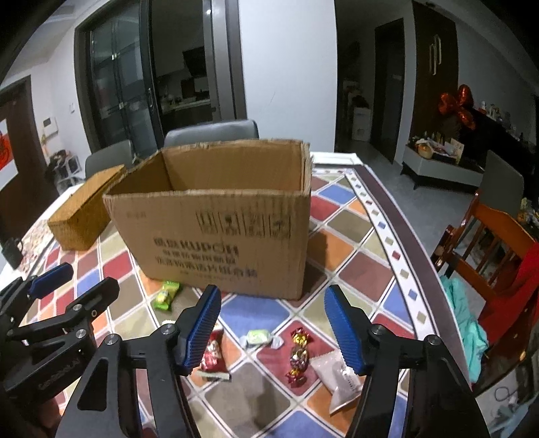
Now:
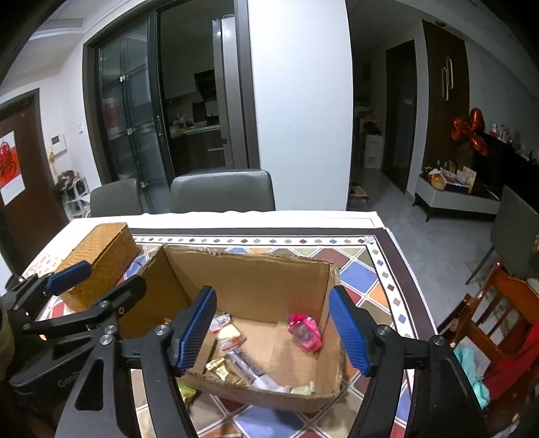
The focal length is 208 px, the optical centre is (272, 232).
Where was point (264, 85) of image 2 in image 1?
[251, 55]
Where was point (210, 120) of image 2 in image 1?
[199, 95]
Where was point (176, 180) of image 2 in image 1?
[168, 135]
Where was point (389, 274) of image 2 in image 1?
[366, 193]
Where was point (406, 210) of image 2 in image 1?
[394, 178]
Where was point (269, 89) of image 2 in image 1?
[256, 59]
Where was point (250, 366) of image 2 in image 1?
hidden
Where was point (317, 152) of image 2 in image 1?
[302, 116]
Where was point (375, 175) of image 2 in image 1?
[363, 146]
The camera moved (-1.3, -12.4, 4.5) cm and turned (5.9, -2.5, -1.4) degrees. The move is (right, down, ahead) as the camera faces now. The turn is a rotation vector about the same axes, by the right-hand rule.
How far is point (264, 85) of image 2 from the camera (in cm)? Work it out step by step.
Same point in image 1: (251, 55)
Lens distortion: too large to triangulate
Depth: about 99.8 cm
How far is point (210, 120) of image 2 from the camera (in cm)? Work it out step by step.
Same point in image 1: (199, 95)
Lens distortion: too large to triangulate
Depth: about 313.9 cm
